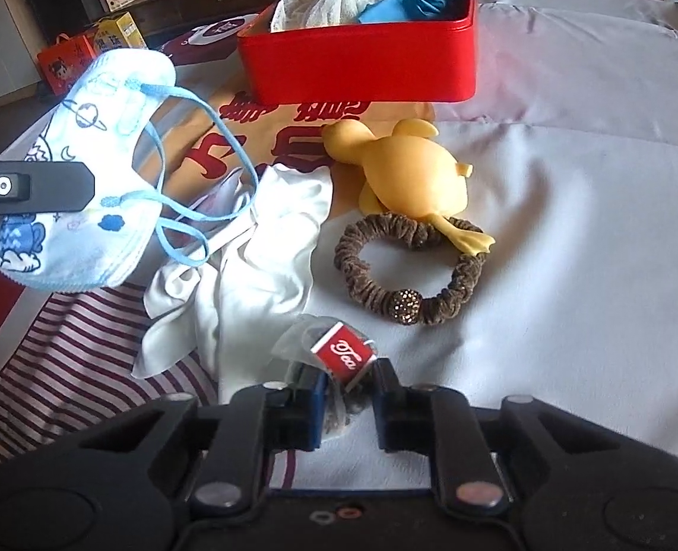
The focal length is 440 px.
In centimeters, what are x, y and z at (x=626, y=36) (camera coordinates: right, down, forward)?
(30.2, -25.0, 34.2)

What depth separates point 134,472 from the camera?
5.9 cm

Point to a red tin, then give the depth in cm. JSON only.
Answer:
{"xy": [361, 50], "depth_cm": 28.5}

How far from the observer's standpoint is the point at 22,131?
6.245 ft

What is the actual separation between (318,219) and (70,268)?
0.433 ft

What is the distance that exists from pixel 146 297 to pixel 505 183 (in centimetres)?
19.7

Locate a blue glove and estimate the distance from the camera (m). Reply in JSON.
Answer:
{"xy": [414, 2], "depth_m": 0.304}

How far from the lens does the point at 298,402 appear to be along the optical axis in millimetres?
100

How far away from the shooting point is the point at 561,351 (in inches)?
6.48

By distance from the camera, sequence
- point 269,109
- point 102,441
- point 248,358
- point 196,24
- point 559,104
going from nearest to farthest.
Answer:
point 102,441 < point 248,358 < point 559,104 < point 269,109 < point 196,24

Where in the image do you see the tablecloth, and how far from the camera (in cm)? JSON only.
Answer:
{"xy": [628, 228], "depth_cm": 19.6}

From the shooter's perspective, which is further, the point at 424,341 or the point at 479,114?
the point at 479,114

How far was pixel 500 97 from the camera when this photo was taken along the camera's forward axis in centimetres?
29.3

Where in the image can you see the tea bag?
[328,364]

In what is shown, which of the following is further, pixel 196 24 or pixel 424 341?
pixel 196 24

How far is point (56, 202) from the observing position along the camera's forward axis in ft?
0.415

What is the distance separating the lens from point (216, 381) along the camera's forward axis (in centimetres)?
17.8

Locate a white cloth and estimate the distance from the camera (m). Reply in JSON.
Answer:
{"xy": [248, 263], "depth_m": 0.204}

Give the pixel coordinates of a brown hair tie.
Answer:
(408, 269)

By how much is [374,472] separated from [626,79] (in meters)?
0.358

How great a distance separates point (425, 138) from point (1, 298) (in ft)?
1.046

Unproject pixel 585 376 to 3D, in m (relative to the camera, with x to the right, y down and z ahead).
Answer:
(0.099, 0.041, 0.155)

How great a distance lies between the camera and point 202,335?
0.186 metres
